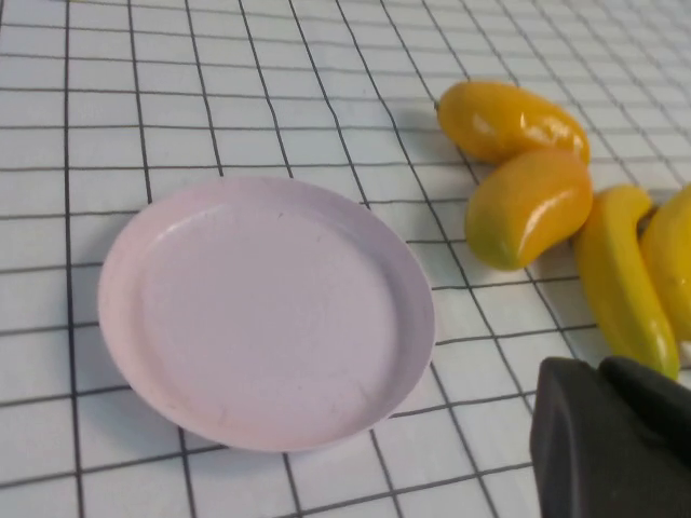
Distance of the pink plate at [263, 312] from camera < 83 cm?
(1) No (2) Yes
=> 2
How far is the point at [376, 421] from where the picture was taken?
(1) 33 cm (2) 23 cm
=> 1
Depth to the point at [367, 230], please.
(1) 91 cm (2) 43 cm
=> 2
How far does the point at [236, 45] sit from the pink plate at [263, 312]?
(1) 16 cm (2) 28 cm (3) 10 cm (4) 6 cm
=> 2
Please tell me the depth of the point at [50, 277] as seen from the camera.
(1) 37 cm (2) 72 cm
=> 1
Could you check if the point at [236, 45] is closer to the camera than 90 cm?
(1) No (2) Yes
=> 2
